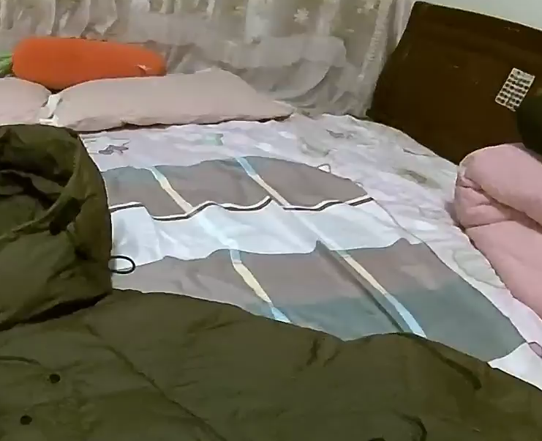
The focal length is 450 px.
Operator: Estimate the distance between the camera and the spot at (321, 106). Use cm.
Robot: 173.4 cm.
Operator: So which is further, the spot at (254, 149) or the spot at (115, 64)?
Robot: The spot at (115, 64).
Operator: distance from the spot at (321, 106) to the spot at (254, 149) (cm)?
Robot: 75.4 cm.
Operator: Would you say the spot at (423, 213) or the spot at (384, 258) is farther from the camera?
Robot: The spot at (423, 213).
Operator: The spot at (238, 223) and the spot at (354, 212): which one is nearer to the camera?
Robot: The spot at (238, 223).
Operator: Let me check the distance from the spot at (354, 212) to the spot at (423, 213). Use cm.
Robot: 18.8 cm.
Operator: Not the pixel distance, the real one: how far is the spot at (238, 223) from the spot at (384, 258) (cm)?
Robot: 23.7 cm.
